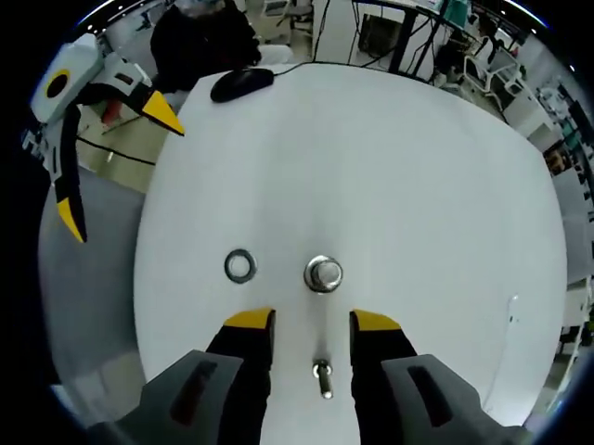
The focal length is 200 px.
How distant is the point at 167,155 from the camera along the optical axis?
22.9cm

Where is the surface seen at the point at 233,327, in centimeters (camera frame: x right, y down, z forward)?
(-3.4, 4.8, 8.1)

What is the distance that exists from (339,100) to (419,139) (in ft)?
0.428

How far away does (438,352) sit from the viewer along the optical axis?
157 millimetres

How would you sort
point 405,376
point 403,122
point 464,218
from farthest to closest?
point 403,122
point 464,218
point 405,376

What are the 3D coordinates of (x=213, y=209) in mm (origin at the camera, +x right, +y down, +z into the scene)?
(-102, -20, 206)

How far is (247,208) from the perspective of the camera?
205 mm

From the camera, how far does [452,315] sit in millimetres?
169

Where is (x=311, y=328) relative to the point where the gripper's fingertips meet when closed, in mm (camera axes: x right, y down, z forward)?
(3, 37, 48)

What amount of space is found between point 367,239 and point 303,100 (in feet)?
0.705

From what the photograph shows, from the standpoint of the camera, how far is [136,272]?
0.614ft

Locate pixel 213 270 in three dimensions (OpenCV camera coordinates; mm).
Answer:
(-94, 46, 189)

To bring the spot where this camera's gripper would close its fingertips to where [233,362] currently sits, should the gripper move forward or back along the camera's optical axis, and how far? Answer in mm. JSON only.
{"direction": "back", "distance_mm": 71}

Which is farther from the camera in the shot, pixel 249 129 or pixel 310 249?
pixel 249 129

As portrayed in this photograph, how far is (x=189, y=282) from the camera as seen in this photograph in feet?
0.608

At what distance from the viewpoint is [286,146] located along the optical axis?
225 mm

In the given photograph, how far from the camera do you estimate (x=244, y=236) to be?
0.648 ft

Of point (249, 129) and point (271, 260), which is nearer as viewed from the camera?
point (271, 260)

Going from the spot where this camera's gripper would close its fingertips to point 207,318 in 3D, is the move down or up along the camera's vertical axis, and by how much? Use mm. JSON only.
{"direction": "down", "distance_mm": 36}

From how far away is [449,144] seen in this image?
230 mm

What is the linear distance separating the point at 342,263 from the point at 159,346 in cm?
25.0

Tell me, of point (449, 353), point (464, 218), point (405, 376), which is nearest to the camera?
point (405, 376)

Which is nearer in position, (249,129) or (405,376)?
(405,376)

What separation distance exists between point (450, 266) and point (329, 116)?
249mm

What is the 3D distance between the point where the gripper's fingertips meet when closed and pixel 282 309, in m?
0.061

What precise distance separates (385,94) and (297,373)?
0.409m

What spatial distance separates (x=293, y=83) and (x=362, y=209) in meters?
0.235
